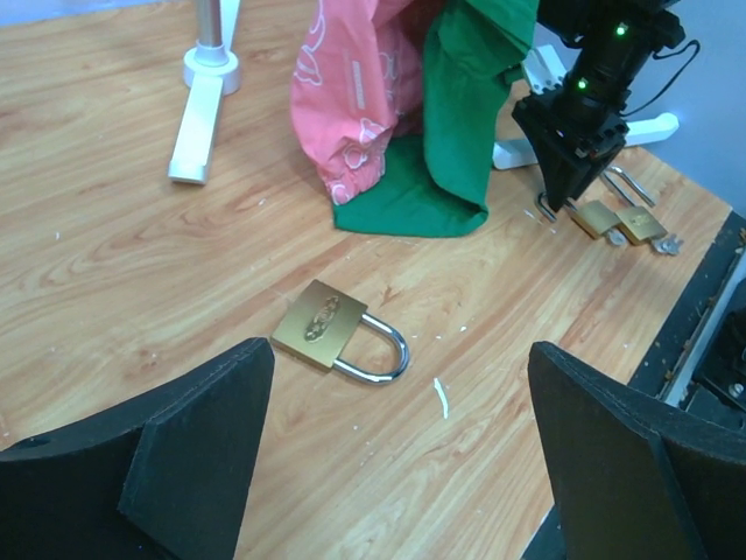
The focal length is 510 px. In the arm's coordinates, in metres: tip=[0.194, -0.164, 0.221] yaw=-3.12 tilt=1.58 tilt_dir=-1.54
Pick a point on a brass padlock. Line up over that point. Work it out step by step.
Brass padlock: at (325, 314)
Where the gripper would land: (318, 534)
Error right in the picture ≈ -0.016 m
Error up in the picture ≈ 0.155 m
Picture right, in the arm's axes = (cos(yaw), sin(yaw)) = (cos(-3.12), sin(-3.12)) = (-1.000, -0.022)
Picture up, in the arm's axes = (-sin(yaw), cos(yaw)) = (0.022, -1.000)
Move = error right * picture right + error up * picture up = -0.016 * (-1.000, -0.022) + 0.155 * (0.022, -1.000) = (0.019, -0.155) m
Goal = tip + move = (0.194, -0.164) + (0.019, -0.155) = (0.213, -0.319) m
Length of the move = sqrt(0.019^2 + (-0.155)^2) = 0.156 m
Lined up before moving (within 0.02 m)? 0.156 >= 0.02, so no
